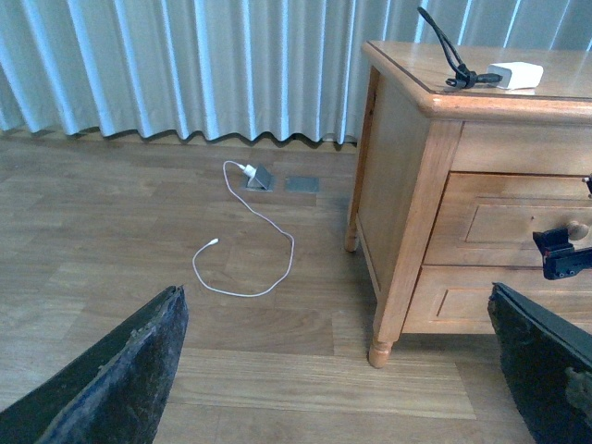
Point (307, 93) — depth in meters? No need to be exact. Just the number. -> 1.5
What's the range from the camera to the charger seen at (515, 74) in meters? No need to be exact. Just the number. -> 0.4
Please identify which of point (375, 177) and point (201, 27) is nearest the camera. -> point (375, 177)
